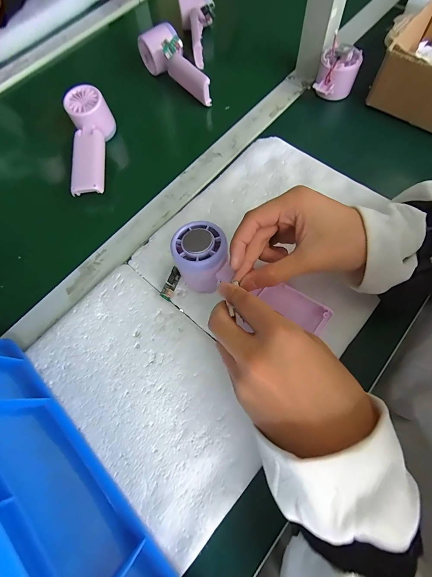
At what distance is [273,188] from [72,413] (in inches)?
13.57

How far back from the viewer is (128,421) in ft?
0.892

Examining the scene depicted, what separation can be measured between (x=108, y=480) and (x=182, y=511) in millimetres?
69

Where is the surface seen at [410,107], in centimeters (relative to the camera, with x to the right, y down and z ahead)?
(26.5, -24.6, 38.7)

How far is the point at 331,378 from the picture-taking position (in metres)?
0.170

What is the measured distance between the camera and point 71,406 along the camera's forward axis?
0.279 m

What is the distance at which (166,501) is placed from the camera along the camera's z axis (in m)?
0.246

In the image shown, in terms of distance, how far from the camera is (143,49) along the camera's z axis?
18.15 inches

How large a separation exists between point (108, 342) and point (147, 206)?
19.0 cm

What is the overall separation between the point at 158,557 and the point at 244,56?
139.8cm

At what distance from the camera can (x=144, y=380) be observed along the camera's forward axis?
285 mm

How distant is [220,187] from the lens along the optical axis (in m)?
0.378

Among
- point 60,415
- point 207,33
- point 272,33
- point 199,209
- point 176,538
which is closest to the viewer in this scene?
point 176,538

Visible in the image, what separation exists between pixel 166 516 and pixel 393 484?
0.189 metres

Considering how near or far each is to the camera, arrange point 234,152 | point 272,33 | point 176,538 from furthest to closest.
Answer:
1. point 272,33
2. point 234,152
3. point 176,538

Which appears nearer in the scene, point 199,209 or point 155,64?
point 199,209

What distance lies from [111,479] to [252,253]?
0.776ft

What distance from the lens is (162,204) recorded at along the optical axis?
385 mm

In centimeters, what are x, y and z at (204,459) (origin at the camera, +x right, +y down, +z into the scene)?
(-1.0, 15.3, 25.5)

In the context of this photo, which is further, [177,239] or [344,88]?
[344,88]

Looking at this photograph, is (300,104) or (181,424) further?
(300,104)

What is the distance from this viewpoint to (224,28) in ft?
3.305

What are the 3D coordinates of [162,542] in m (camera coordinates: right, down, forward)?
(-0.045, 0.210, 0.236)
